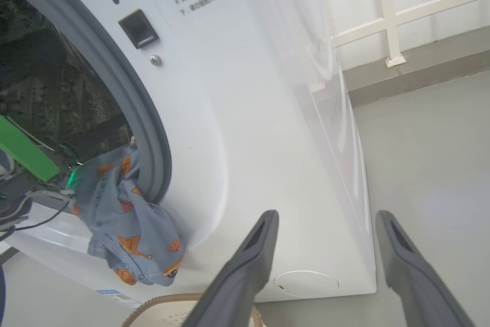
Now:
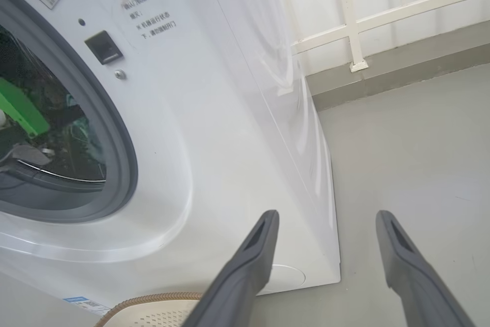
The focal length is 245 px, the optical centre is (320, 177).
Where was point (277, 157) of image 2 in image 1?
[321, 155]
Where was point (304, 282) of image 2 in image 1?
[337, 291]
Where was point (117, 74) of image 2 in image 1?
[152, 60]
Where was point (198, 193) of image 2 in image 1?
[233, 193]
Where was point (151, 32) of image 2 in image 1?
[191, 7]
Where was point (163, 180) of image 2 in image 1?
[197, 177]
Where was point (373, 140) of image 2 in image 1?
[411, 140]
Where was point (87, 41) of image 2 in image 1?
[121, 22]
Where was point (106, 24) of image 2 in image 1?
[142, 3]
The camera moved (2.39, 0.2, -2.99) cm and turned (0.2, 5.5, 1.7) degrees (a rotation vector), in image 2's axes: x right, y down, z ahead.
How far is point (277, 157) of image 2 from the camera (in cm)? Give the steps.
Same point in image 1: (321, 155)
Lens distortion: small
Without the rotation = (321, 155) rotated by (-0.2, -5.5, -1.7) degrees = (297, 156)
Disparity in x = 297 - 277 = 20 px
Pixels from centre = 297 - 320 = -23 px
Depth = (focal length * move right - pixels from centre * move ahead) / disparity = (245 * 2.39 - (-23) * (-2.99)) / 20 = (585.55 - 68.77) / 20 = 516.78 / 20 = 25.8 cm
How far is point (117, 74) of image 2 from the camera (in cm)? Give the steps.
Same point in image 1: (152, 60)
Lens distortion: too large to triangulate
Depth: about 20.2 cm
